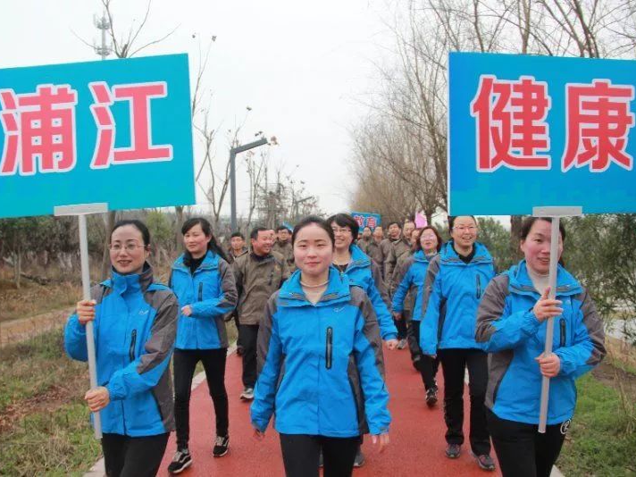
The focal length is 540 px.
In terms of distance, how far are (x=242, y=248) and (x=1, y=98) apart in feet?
20.5

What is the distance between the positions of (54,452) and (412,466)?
9.56 feet

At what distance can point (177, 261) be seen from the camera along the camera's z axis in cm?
447

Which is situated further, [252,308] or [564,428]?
[252,308]

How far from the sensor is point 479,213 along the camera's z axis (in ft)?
8.75

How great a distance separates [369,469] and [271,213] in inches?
709

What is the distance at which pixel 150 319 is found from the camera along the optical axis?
2.66 meters

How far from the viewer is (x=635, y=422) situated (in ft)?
14.5

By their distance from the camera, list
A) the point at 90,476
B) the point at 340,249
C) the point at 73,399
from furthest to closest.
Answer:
the point at 73,399 > the point at 340,249 > the point at 90,476

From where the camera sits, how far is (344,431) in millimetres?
2499

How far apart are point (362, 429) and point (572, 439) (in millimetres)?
2900

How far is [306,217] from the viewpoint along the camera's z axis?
287cm

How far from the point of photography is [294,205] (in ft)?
96.5

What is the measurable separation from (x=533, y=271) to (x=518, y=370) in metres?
0.49

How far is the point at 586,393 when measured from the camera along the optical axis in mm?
5680

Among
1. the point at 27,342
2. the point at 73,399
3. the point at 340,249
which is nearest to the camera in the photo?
the point at 340,249

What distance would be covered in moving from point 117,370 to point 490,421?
1.89 metres

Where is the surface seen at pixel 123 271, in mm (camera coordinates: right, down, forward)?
(-995, 172, 2713)

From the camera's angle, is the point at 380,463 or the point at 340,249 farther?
the point at 340,249

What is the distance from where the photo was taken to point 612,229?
6.33 m

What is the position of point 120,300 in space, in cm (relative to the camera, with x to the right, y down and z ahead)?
(-100, 32, 269)

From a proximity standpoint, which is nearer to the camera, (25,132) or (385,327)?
(25,132)

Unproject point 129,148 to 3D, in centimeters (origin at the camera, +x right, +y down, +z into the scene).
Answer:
(-97, -46, 273)
